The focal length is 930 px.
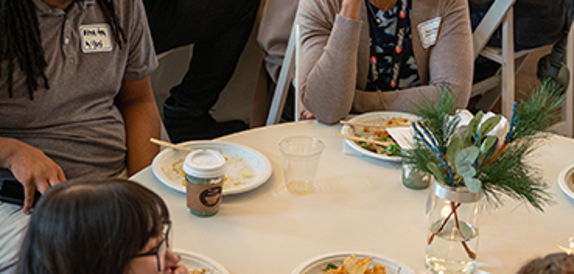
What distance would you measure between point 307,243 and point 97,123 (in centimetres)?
92

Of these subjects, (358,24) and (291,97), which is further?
(291,97)

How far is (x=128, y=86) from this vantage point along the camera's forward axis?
9.41 ft

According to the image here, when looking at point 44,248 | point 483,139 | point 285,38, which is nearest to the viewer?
point 44,248

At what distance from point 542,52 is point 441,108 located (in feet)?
7.75

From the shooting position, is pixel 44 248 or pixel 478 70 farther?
pixel 478 70

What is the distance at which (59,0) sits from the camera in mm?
2558

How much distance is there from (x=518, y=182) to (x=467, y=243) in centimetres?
20

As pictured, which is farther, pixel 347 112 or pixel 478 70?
pixel 478 70

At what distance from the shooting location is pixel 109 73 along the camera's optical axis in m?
2.71

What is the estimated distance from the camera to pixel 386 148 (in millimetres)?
2472

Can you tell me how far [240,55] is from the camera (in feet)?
13.9

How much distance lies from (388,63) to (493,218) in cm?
94

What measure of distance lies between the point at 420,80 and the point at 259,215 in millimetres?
1059

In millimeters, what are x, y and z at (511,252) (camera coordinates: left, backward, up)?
(-501, -2050, -259)

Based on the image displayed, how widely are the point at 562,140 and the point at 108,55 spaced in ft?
4.29

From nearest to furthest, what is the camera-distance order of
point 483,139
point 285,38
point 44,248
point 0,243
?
point 44,248, point 483,139, point 0,243, point 285,38

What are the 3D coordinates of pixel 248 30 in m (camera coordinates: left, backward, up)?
(0.17, -4.15, 0.47)

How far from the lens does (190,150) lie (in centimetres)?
240

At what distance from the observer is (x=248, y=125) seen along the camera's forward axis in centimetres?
436

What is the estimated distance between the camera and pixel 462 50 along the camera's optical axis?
2.94 metres

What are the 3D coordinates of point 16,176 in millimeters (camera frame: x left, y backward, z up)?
(683, -2425, -102)

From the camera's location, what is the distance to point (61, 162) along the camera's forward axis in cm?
268
